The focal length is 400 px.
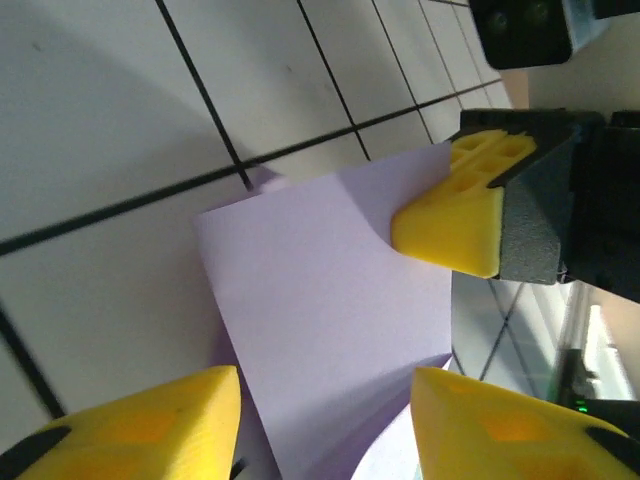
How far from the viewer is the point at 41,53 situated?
0.413 ft

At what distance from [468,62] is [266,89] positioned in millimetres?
342

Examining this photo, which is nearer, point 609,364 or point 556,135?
point 556,135

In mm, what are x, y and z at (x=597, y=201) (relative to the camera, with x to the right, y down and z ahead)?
(109, -16, 153)

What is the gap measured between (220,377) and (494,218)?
0.100 meters

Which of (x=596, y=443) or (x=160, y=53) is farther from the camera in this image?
(x=160, y=53)

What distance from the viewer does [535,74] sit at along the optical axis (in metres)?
0.176

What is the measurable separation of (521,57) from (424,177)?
69 millimetres

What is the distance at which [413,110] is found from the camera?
31.5 cm

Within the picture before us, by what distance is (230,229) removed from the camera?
0.374 ft

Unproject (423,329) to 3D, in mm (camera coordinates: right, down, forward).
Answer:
(45, 37, 168)

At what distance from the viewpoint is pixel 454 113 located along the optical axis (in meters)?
0.377

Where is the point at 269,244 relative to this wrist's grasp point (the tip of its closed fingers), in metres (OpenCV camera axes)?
(-0.016, -0.034, 0.029)

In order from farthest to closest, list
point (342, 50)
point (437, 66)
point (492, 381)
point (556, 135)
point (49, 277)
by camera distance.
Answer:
point (437, 66), point (492, 381), point (342, 50), point (556, 135), point (49, 277)

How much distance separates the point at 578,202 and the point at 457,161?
0.051 m

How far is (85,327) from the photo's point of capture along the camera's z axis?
11.7cm

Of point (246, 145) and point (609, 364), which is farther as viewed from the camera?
point (609, 364)

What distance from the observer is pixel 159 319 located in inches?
5.26

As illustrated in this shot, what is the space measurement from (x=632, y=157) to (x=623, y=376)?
2.226ft

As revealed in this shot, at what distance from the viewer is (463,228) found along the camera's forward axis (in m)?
0.136

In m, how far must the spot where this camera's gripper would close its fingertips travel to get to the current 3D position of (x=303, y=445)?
0.068

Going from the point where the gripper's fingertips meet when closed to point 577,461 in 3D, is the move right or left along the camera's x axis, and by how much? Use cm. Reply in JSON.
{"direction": "right", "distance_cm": 3.7}

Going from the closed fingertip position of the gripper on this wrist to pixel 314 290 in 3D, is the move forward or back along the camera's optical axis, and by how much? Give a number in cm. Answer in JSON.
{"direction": "forward", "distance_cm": 4.3}

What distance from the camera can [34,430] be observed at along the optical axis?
10.3 cm

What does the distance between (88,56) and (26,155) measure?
44 millimetres

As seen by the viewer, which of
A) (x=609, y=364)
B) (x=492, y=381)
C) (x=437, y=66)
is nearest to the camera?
(x=492, y=381)

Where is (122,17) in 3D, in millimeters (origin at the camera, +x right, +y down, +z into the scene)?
(-75, -86, 150)
